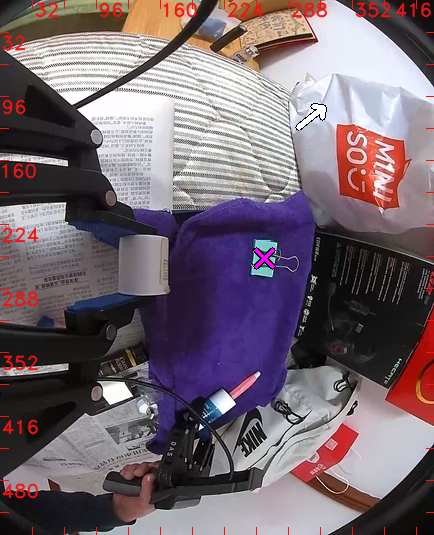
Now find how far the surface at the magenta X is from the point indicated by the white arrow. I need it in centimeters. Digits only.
21.5
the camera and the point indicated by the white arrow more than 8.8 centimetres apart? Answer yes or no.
yes
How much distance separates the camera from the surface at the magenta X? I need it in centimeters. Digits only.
22.6
